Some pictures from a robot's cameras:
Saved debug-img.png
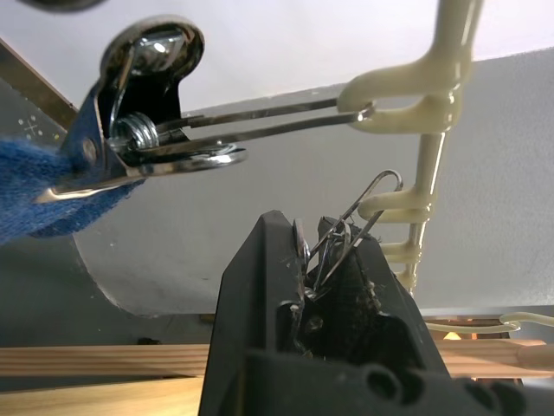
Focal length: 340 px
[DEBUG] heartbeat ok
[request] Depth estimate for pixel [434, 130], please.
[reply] 98 mm
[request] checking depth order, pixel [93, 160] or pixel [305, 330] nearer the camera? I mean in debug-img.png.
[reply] pixel [305, 330]
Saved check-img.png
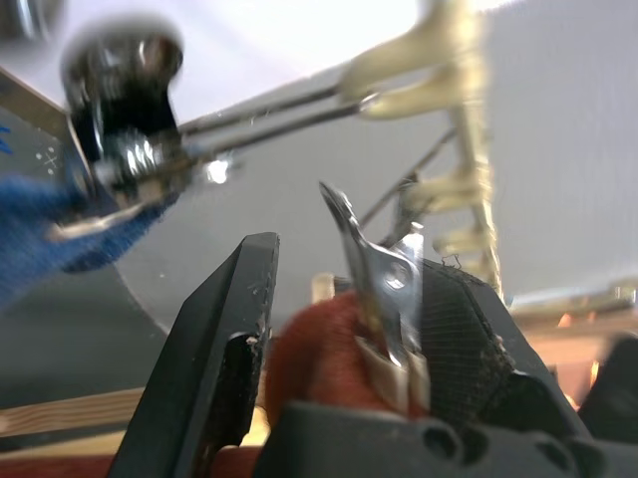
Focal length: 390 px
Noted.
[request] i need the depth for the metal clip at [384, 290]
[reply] 83 mm
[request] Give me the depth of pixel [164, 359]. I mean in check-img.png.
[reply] 62 mm
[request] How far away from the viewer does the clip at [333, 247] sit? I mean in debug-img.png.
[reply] 85 mm
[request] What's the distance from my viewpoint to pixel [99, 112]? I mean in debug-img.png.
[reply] 90 mm
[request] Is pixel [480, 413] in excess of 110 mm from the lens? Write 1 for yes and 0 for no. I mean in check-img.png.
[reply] 0
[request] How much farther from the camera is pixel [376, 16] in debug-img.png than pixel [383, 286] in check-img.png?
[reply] 527 mm
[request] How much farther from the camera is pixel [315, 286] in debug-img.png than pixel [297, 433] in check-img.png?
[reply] 36 mm
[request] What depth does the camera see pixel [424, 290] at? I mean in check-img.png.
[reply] 85 mm
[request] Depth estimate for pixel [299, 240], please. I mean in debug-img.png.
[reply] 79 mm
